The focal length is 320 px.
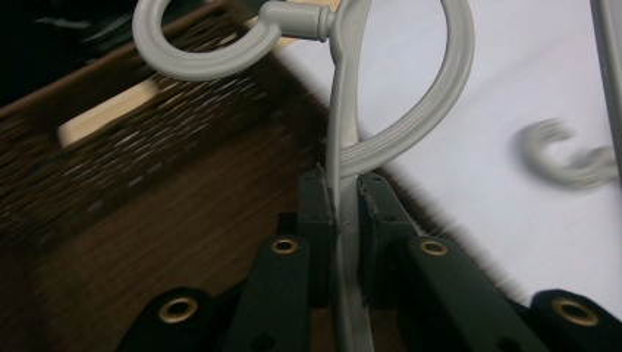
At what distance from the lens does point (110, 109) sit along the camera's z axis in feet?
0.898

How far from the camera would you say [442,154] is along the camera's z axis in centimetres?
31.2

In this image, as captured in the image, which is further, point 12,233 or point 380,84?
point 380,84

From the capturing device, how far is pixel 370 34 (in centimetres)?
39.1

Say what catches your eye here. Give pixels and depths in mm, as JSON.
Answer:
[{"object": "basket", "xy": [147, 191], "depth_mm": 309}]

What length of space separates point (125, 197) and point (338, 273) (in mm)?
287

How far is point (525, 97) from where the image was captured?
1.095ft

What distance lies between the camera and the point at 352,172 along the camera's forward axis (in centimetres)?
9.5

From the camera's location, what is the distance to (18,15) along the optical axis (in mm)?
970

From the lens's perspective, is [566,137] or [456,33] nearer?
[456,33]

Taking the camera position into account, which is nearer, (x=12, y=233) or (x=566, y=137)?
(x=12, y=233)

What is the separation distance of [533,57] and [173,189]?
16.29 inches

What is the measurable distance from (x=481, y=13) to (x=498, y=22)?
23 millimetres

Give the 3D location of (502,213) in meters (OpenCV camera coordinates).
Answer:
(0.170, 0.033, 0.281)

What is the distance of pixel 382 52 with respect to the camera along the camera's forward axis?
37.7cm

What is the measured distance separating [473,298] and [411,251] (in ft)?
0.052

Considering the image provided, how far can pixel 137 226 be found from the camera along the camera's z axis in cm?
29.3

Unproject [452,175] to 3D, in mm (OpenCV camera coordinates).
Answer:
(134, -1, 301)
